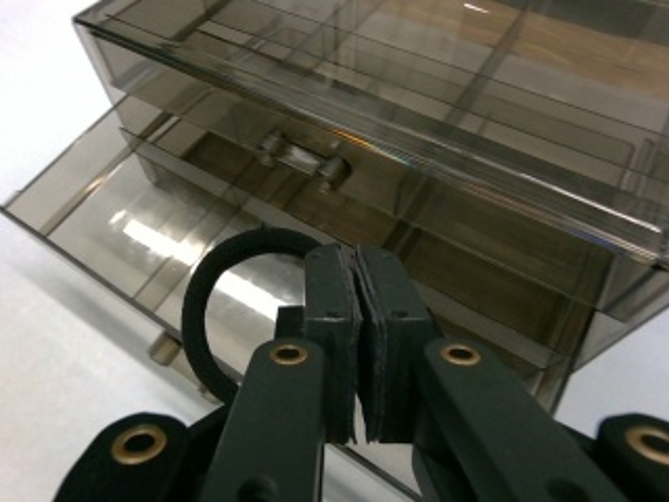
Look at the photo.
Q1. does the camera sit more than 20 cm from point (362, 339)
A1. no

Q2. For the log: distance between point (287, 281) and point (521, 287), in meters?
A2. 0.115 m

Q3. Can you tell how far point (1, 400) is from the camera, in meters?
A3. 0.198 m

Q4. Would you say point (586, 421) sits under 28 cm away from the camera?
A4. yes

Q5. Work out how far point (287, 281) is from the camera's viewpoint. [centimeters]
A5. 23.2 cm

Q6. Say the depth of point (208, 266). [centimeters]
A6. 9.9 cm

